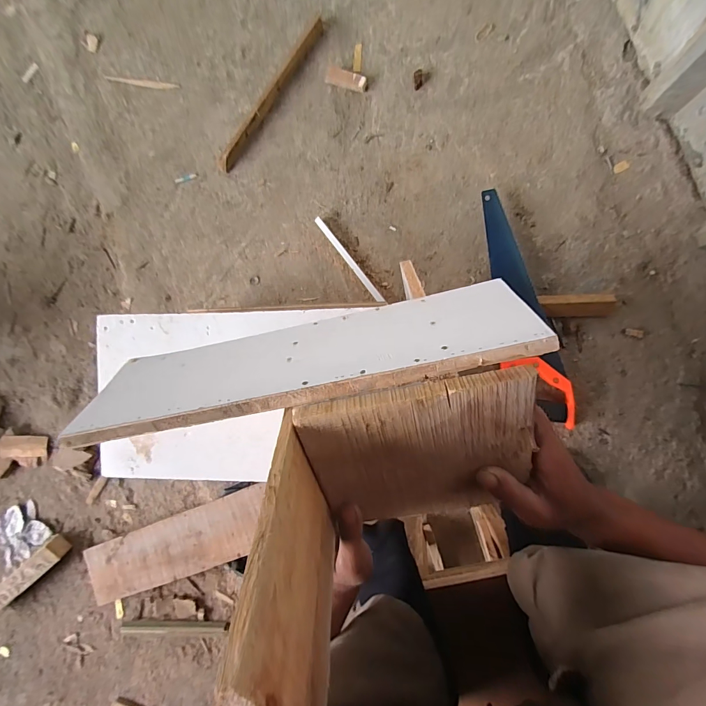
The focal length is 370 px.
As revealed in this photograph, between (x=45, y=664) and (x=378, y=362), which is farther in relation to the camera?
(x=45, y=664)

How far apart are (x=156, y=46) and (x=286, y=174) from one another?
422mm

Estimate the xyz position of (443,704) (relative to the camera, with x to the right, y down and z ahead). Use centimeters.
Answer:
(9.5, 37.0, 38.7)

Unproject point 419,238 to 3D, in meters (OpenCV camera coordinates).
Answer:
(0.129, -0.221, 0.708)

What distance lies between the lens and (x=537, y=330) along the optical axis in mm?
271

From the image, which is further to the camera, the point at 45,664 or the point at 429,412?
the point at 45,664

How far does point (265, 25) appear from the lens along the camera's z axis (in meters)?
0.77

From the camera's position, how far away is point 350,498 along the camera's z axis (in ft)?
1.08

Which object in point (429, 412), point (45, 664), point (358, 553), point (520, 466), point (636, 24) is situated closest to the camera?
point (429, 412)

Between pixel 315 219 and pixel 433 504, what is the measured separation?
0.57 m

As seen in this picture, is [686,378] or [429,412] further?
[686,378]

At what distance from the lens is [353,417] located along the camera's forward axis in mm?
275

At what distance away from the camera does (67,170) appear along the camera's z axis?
0.83 meters

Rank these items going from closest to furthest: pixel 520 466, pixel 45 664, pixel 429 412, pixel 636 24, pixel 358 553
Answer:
pixel 429 412 → pixel 520 466 → pixel 358 553 → pixel 636 24 → pixel 45 664

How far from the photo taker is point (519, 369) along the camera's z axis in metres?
0.26

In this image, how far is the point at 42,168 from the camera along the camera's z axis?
2.767ft

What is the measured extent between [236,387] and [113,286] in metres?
0.70

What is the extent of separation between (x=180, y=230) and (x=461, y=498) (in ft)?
2.48

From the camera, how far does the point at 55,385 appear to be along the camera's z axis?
0.84 m

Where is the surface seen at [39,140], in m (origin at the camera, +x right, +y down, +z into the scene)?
(-0.721, -0.489, 0.843)

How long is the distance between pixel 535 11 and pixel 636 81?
0.23 metres

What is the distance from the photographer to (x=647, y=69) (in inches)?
24.41

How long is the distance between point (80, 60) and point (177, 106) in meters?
0.28
